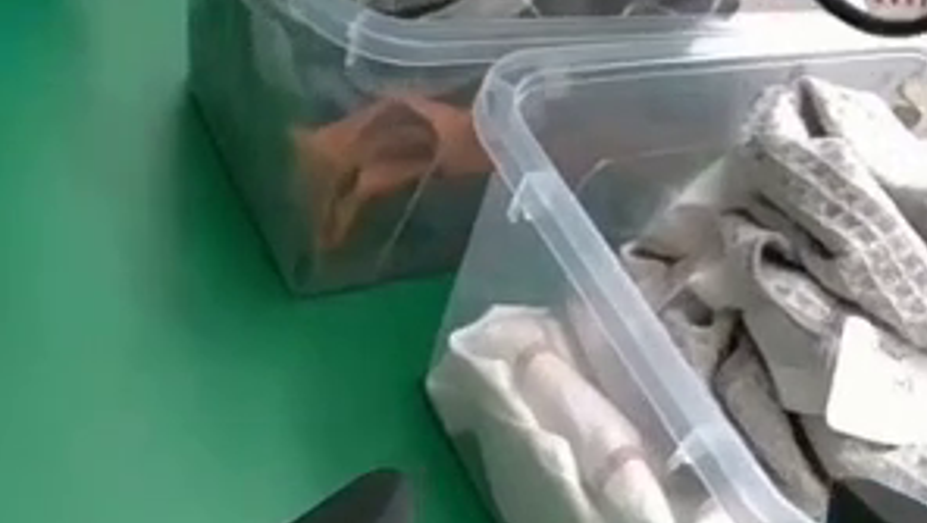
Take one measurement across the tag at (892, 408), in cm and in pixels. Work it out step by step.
Real size ~ 2.2 cm
Edge pixels: (884, 442), (906, 354)
Apparent size = sqrt((906 - 884)**2 + (442 - 354)**2) = 91 px
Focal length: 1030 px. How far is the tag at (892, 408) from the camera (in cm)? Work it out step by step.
Depth = focal length * real size / apparent size = 1030 * 2.2 / 91 = 24.9 cm
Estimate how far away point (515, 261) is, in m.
0.26
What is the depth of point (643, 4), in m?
0.30
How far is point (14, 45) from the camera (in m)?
0.40
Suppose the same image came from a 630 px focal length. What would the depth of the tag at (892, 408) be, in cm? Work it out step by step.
Depth = focal length * real size / apparent size = 630 * 2.2 / 91 = 15.2 cm
